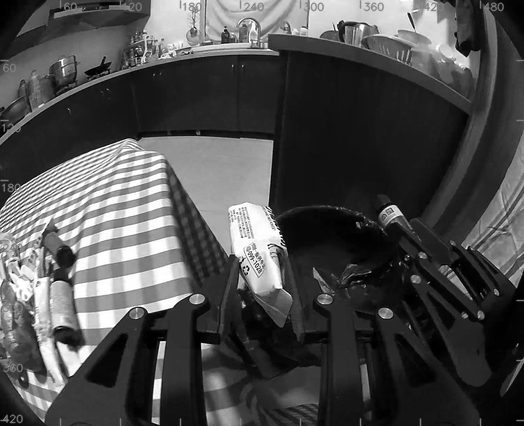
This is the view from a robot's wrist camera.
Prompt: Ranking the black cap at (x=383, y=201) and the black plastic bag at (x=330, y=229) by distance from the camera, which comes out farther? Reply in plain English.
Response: I'd go with the black plastic bag.

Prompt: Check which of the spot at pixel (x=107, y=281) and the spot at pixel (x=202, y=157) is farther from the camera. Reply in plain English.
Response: The spot at pixel (x=202, y=157) is further.

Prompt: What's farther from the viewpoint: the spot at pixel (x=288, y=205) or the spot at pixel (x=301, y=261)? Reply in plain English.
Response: The spot at pixel (x=288, y=205), I'd say.

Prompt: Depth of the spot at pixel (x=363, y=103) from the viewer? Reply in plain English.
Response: About 15.2 inches.

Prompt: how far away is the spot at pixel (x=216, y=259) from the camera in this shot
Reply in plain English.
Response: Somewhere near 18.8 inches.

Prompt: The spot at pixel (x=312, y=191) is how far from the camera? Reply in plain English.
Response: Its depth is about 23.4 inches.

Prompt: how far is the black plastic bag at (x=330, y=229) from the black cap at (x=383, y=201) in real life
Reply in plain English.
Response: About 5.4 inches, straight-line.

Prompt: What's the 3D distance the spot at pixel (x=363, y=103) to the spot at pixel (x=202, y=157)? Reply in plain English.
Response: Close to 49.2 inches.

